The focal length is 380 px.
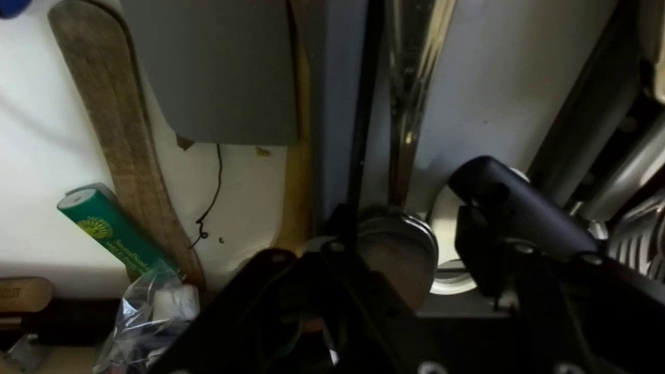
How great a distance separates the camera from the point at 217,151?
185 mm

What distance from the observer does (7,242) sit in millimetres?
238

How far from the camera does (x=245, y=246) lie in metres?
0.237

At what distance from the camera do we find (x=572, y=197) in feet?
0.616

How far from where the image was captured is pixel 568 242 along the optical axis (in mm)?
171

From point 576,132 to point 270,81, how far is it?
0.130 metres

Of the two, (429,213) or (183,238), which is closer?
(429,213)

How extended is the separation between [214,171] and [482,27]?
0.137 metres

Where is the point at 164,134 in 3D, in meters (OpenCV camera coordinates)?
(-0.080, -0.026, 0.179)

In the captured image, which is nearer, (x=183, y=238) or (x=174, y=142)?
(x=174, y=142)

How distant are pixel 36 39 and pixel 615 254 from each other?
0.871 ft

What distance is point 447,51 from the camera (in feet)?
0.463

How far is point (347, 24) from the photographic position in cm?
10.5

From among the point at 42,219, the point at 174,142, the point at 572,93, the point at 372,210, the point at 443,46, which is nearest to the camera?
the point at 443,46

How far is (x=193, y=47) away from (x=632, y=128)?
177 mm

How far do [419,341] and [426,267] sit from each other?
134mm

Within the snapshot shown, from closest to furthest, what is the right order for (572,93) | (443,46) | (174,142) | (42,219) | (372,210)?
(443,46) → (572,93) → (174,142) → (372,210) → (42,219)

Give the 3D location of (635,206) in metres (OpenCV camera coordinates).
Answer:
(0.133, 0.008, 0.170)

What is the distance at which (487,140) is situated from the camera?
17.3 cm

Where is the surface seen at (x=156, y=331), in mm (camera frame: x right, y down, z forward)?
(-99, 79, 212)

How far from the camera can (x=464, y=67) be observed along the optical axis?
0.147 meters

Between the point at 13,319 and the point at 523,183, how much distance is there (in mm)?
330

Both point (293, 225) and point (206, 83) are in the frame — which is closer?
point (206, 83)
